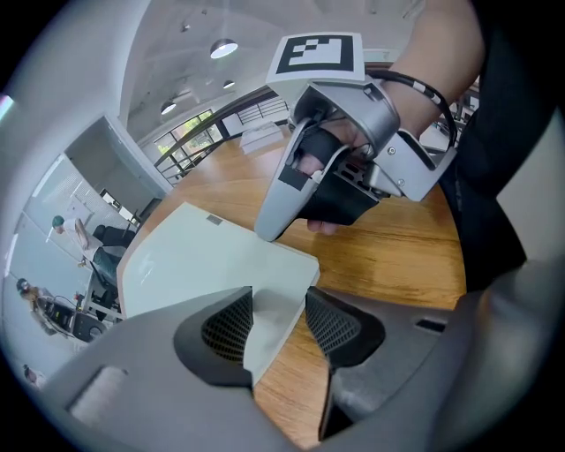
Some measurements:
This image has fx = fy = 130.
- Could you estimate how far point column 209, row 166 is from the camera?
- Depth: 572mm.
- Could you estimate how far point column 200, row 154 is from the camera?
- Depth: 5120mm.
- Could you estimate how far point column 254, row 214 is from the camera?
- Depth: 255mm.
